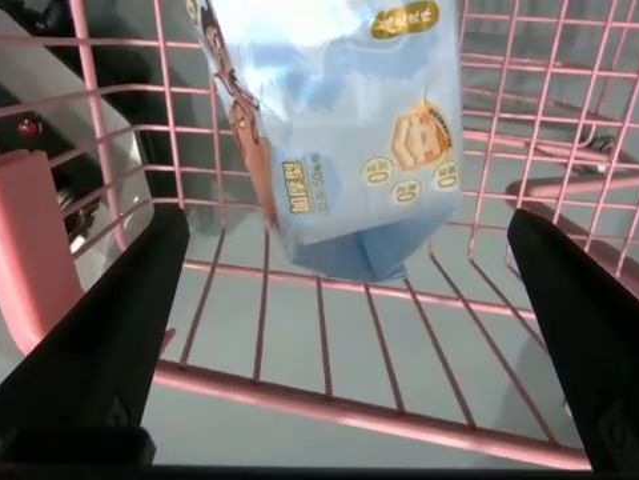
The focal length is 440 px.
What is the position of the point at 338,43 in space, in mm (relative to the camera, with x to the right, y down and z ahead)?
(6, -60, 133)

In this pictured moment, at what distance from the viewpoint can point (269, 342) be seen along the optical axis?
3.401 ft

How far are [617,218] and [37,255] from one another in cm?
97.5

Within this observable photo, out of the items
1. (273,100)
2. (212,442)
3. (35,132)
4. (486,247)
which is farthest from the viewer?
(212,442)

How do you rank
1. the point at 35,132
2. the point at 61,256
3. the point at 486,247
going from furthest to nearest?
the point at 486,247 > the point at 35,132 > the point at 61,256

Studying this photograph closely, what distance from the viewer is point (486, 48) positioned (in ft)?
2.456

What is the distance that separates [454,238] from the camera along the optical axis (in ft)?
2.980

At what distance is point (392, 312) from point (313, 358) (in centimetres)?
22.5

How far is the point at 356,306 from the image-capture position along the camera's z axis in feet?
3.164

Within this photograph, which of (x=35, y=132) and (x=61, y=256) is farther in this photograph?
(x=35, y=132)

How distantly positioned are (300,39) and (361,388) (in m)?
1.037

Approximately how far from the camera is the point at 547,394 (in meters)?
1.058

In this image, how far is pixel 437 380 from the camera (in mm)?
1052

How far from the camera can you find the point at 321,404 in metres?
0.184

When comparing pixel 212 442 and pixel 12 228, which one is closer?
pixel 12 228

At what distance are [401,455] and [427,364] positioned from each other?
30.1 centimetres

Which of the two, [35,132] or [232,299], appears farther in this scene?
[232,299]

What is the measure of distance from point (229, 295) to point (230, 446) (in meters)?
0.498

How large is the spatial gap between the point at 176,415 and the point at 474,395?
78.3cm

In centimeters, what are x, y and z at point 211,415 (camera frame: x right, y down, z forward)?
(-29.0, 46.9, 115.4)

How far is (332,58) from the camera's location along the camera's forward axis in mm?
135

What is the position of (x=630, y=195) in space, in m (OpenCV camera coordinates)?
(0.591, -0.085, 0.831)

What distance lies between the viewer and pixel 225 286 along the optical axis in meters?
0.975
